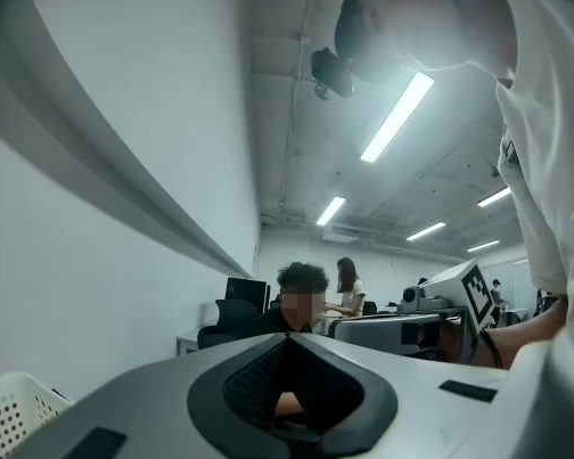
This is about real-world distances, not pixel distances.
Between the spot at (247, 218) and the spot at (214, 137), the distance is 176 cm.
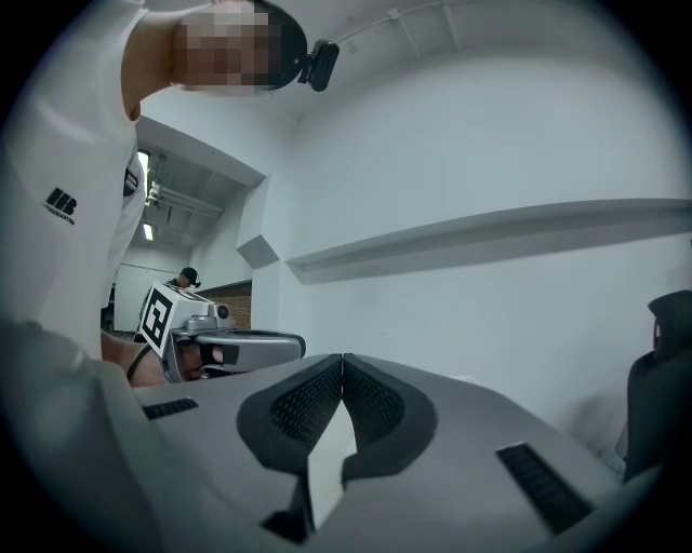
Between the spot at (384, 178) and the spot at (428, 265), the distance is 48 cm.
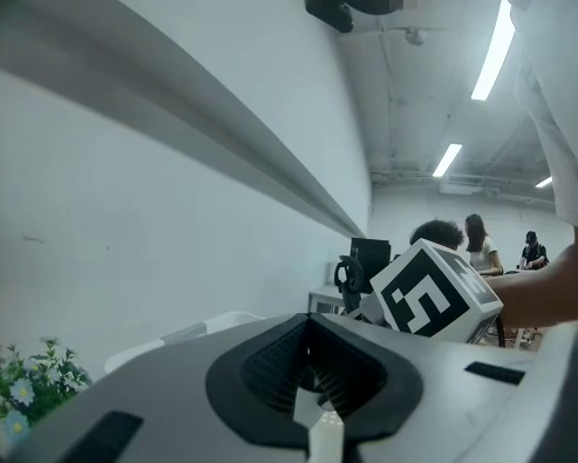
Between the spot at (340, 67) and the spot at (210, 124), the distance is 181 cm.
